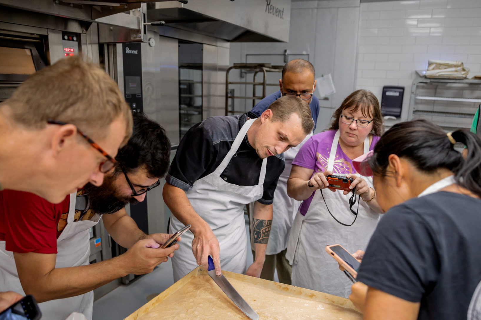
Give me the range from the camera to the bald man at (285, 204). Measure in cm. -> 243.5 cm
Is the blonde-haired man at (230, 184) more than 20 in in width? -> no
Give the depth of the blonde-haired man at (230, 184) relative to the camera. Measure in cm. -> 175.9 cm
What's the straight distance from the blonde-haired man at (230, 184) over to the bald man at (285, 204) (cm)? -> 73.7 cm
